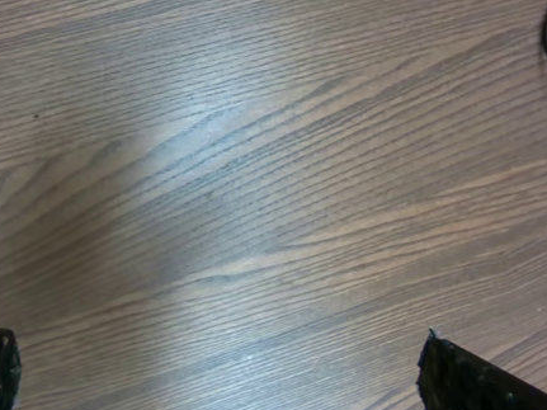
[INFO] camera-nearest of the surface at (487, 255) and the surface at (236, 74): The surface at (236, 74)
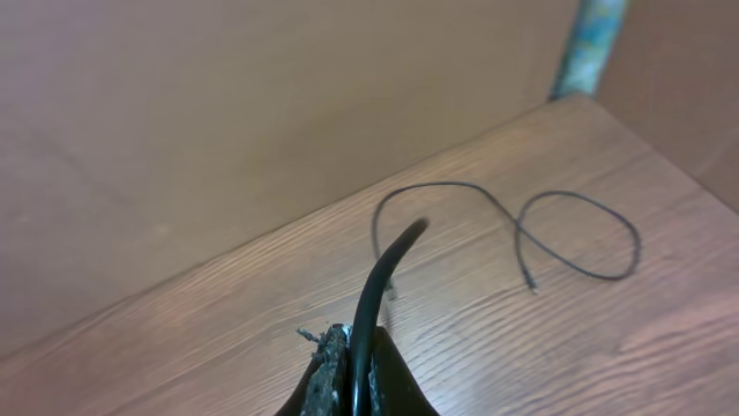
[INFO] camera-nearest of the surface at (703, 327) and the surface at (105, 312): The surface at (703, 327)
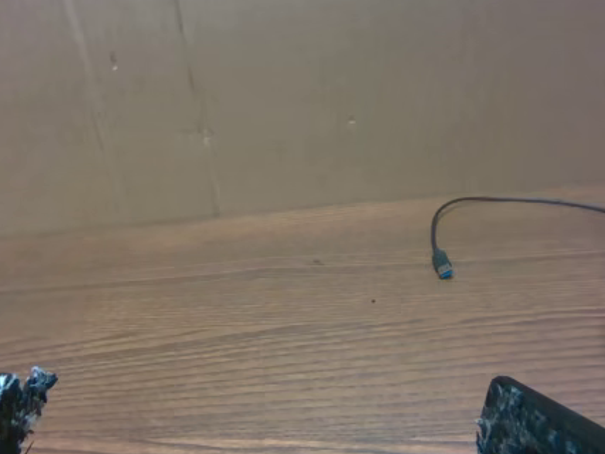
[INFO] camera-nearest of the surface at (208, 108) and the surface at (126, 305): The surface at (126, 305)
